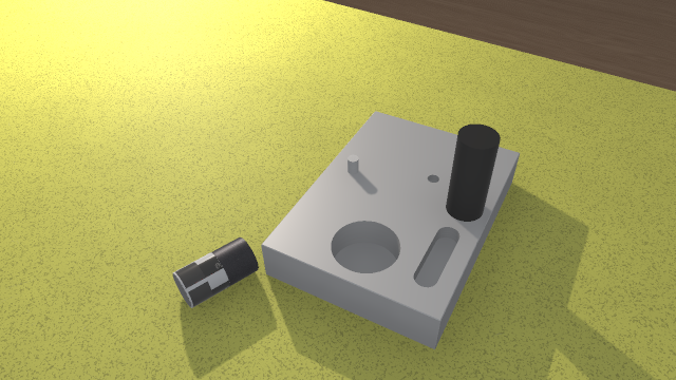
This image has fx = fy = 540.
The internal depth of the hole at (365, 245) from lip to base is 0.9 inches.
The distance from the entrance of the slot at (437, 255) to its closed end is 0.4 inches.
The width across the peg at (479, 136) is 1.0 inches.
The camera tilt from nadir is 47°.
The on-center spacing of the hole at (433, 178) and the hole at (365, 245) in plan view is 3.3 inches.
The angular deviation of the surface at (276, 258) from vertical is 0°.
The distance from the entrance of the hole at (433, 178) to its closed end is 0.2 inches.
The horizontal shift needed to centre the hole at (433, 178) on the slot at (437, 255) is 2.9 inches.
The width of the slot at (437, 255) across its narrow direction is 0.6 inches.
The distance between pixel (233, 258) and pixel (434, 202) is 5.6 inches.
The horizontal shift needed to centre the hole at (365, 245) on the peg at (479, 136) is 3.0 inches.
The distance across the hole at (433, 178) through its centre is 0.3 inches.
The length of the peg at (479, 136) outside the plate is 2.5 inches.
